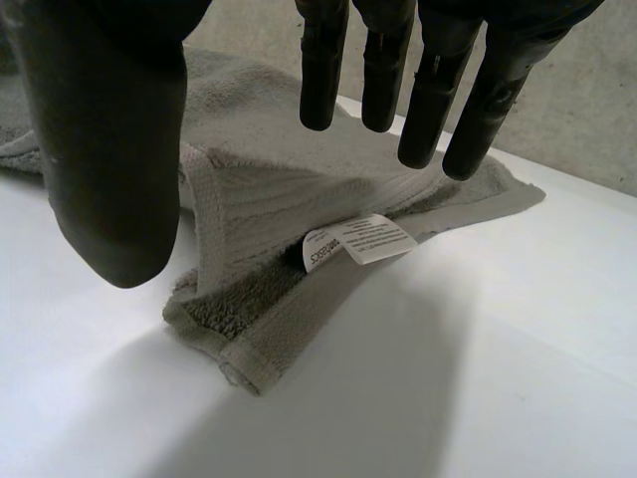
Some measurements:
Query: How far is the point at [623, 166] from me, looking through this camera in cm?
Result: 57.6
Query: Could you work out the distance between the point at [630, 157] and the point at [623, 166] in cm?
Result: 1.5
Query: What is the distance between the camera and the point at [571, 213] in cm?
Result: 41.8
Query: Camera-to-point at [605, 210] range in cm?
Result: 45.4
